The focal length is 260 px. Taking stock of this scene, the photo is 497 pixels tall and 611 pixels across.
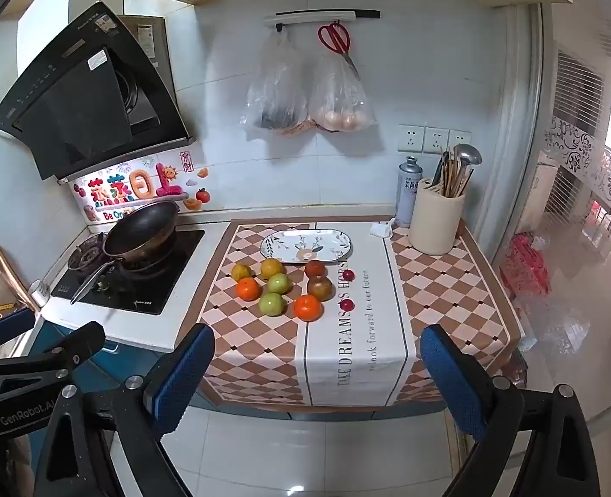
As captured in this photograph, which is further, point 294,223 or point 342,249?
point 294,223

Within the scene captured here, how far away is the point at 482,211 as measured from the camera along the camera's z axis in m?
0.785

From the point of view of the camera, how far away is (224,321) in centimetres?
64.0

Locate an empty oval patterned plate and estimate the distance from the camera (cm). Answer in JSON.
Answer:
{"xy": [308, 244], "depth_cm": 84.9}

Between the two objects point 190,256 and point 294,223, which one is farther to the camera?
point 294,223

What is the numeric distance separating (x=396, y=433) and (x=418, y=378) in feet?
2.216

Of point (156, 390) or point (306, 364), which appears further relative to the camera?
point (306, 364)

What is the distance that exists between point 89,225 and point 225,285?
1.046 m

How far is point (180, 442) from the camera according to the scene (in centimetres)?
95.9

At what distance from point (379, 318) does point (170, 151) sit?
2.944ft

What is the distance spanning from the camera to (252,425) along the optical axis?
1054 mm

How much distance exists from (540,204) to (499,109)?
0.345 meters

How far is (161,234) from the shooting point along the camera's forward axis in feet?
2.378

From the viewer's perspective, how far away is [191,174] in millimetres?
909

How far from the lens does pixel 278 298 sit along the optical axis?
2.098ft

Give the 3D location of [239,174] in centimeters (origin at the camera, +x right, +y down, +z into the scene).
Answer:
(-23.8, -26.4, 90.4)

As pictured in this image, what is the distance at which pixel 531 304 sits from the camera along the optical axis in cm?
58.1

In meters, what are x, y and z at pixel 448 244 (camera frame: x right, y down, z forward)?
(0.442, -0.014, 0.735)
